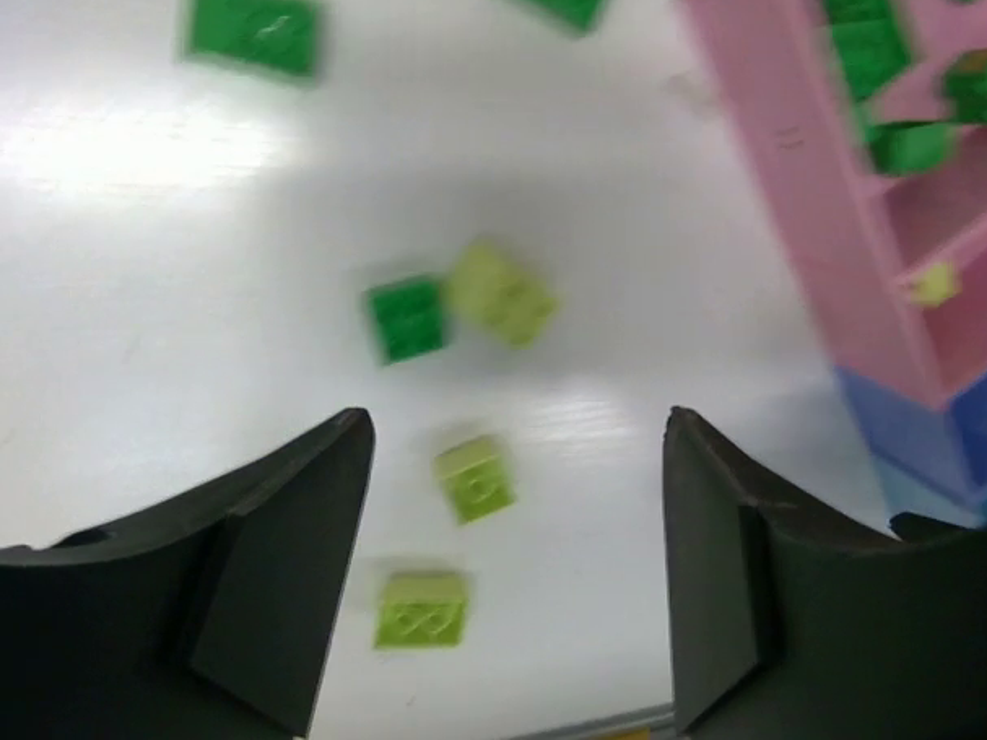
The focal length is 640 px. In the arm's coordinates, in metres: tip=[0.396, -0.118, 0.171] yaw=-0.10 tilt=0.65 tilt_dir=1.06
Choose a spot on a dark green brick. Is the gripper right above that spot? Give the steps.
Dark green brick: pixel (407, 317)
Going straight down, the gripper lands at: (416, 305)
Gap right in the image: about -0.004 m
Gap up in the image: about -0.005 m
Image right, in the arm's axes = (cos(yaw), sin(yaw)) = (cos(-0.10), sin(-0.10)) = (0.995, -0.100)
Image up, in the arm's axes = (-sin(yaw), cos(yaw)) = (0.100, 0.995)
Move = gap right * image right + gap up * image up = -0.004 * (0.995, -0.100) + (-0.005) * (0.100, 0.995) = (-0.004, -0.005) m
New position = tip + move = (0.396, -0.118) + (-0.004, -0.005) = (0.392, -0.123) m
Distance to move = sqrt((-0.004)^2 + (-0.005)^2) = 0.006 m
Lined up (within 0.02 m)? 0.006 < 0.02, so yes
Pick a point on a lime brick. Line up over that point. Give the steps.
Lime brick: pixel (475, 477)
Going straight down, the gripper lands at: (416, 305)
Gap right in the image: about 0.025 m
Gap up in the image: about -0.087 m
Image right, in the arm's axes = (cos(yaw), sin(yaw)) = (cos(-0.10), sin(-0.10)) = (0.995, -0.100)
Image up, in the arm's axes = (-sin(yaw), cos(yaw)) = (0.100, 0.995)
Move = gap right * image right + gap up * image up = 0.025 * (0.995, -0.100) + (-0.087) * (0.100, 0.995) = (0.016, -0.089) m
New position = tip + move = (0.396, -0.118) + (0.016, -0.089) = (0.412, -0.207) m
Distance to move = sqrt(0.016^2 + (-0.089)^2) = 0.090 m
Lined up before moving (within 0.02 m)? 0.090 >= 0.02, so no
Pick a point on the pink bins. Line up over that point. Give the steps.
Pink bins: pixel (805, 171)
Going straight down, the gripper lands at: (416, 305)
Gap right in the image: about 0.174 m
Gap up in the image: about 0.057 m
Image right, in the arm's axes = (cos(yaw), sin(yaw)) = (cos(-0.10), sin(-0.10)) = (0.995, -0.100)
Image up, in the arm's axes = (-sin(yaw), cos(yaw)) = (0.100, 0.995)
Move = gap right * image right + gap up * image up = 0.174 * (0.995, -0.100) + 0.057 * (0.100, 0.995) = (0.179, 0.039) m
New position = tip + move = (0.396, -0.118) + (0.179, 0.039) = (0.575, -0.079) m
Distance to move = sqrt(0.179^2 + 0.039^2) = 0.183 m
Lined up before moving (within 0.02 m)? 0.183 >= 0.02, so no
